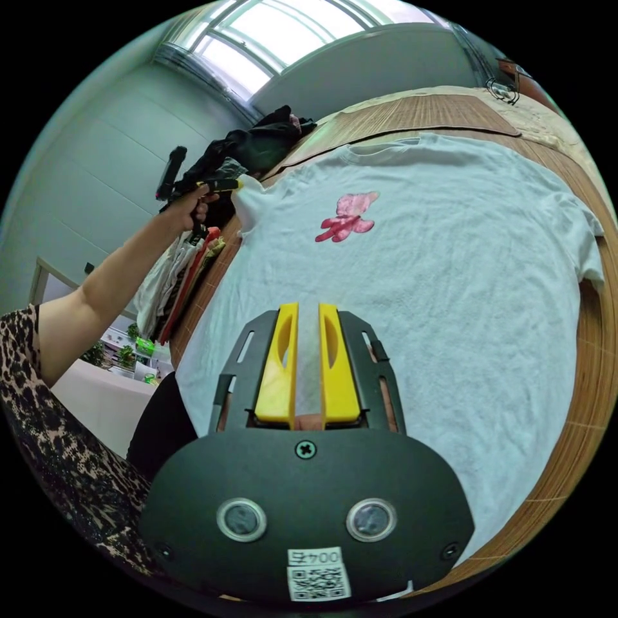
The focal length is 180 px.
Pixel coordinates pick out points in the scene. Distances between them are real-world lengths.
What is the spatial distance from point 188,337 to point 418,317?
1.888 ft

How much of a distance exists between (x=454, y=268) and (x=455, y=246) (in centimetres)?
3.1

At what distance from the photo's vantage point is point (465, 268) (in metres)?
0.14

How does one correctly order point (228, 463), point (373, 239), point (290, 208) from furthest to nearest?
1. point (290, 208)
2. point (373, 239)
3. point (228, 463)

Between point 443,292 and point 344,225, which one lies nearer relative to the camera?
point 443,292

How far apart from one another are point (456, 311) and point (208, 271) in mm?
703

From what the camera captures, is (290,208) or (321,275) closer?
(321,275)

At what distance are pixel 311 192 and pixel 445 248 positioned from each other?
1.148ft

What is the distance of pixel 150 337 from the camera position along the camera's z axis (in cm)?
52.7

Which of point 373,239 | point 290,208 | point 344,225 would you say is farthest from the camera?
point 290,208

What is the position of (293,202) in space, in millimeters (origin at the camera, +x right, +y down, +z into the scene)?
(-44, -288, 413)

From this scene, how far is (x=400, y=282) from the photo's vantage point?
7.24 inches

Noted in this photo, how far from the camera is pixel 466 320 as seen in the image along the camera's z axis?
0.13 m

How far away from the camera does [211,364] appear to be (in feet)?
1.09

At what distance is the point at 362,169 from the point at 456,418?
1.478ft

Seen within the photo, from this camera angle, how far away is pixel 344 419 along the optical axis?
0.06 m

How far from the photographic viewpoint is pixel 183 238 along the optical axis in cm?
52.0

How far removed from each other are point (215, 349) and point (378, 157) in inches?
20.89

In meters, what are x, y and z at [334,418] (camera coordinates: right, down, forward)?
(0.009, 0.039, 0.061)

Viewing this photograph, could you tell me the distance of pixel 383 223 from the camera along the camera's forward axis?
228 millimetres

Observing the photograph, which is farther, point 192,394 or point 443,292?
point 192,394

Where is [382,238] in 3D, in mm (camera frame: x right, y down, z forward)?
(96, -102, 220)

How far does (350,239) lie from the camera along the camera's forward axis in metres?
0.25
